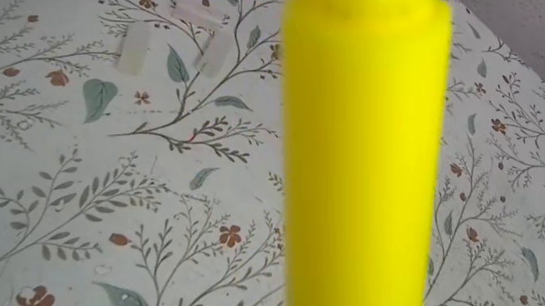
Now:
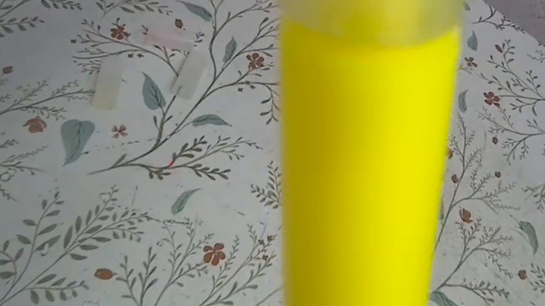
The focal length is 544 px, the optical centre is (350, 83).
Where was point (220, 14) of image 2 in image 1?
[246, 1]
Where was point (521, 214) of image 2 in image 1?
[523, 241]
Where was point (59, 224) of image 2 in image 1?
[76, 181]
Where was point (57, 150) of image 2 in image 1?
[78, 107]
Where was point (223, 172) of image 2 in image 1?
[242, 155]
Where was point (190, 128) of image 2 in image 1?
[212, 107]
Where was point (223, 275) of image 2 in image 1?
[238, 258]
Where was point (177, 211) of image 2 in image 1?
[195, 187]
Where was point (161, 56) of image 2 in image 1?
[187, 32]
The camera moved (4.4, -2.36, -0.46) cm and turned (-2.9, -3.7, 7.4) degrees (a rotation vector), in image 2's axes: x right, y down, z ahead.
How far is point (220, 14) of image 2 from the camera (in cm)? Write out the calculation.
Match in image 1: (246, 1)
Lens distortion: small
With the camera's turn undone = (246, 1) rotated by (2.9, 3.7, -7.4) degrees = (270, -14)
Parallax in x = 270 - 220 = 50 px
Pixels from centre = 270 - 350 = -80 px
Depth = (focal length * move right - pixels from centre * move ahead) / parallax = (544 * 4.4 - (-80) * (-0.46)) / 50 = (2393.6 - 36.8) / 50 = 2356.8 / 50 = 47.1 cm
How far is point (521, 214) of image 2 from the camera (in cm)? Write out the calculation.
Match in image 1: (523, 241)
Lens distortion: small, but non-square pixels can throw off triangulation
Depth ~ 45.3 cm
